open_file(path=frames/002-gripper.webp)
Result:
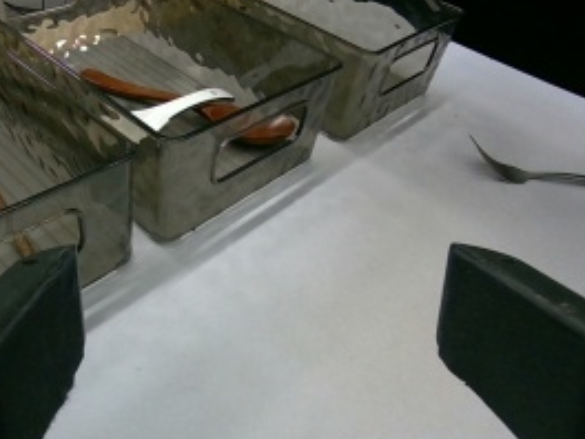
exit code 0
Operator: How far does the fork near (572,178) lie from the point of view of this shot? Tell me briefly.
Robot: Estimated at 16.9 inches.
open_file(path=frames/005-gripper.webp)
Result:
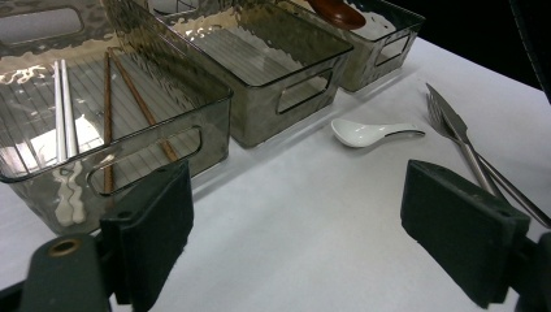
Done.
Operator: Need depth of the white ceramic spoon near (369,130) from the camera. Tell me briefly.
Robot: Depth: 12.8 inches.
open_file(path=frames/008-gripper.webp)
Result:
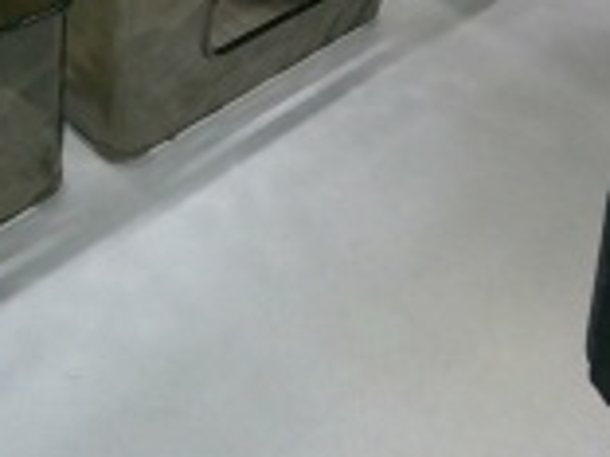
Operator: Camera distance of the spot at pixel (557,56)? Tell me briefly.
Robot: Its depth is about 14.7 inches.
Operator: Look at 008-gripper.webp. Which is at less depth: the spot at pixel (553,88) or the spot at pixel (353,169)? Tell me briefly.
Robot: It's the spot at pixel (353,169).
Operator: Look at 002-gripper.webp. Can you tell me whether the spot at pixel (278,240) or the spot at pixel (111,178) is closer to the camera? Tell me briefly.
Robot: The spot at pixel (111,178) is nearer.
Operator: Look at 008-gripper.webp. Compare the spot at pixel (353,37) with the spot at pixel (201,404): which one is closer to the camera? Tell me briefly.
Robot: The nearer one is the spot at pixel (201,404).
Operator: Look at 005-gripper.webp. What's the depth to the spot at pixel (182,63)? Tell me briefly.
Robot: Looks like 10.8 inches.
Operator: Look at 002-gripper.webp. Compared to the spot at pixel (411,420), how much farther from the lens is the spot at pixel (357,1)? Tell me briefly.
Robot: Estimated 10.2 inches.
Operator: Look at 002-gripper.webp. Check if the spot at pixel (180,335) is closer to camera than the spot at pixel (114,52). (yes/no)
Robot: Yes
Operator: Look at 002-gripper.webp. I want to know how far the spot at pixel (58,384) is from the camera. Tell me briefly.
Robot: Approximately 3.1 inches.
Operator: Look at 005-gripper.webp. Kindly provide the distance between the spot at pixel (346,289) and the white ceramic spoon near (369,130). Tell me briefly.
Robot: It comes to 7.2 inches.
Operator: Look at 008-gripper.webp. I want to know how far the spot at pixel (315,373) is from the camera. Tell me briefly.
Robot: Close to 9.8 inches.
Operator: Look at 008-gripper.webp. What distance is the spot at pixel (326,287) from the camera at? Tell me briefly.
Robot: It's about 10.6 inches away.
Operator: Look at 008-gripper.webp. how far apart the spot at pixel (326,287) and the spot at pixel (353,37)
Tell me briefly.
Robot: Somewhere around 5.1 inches.
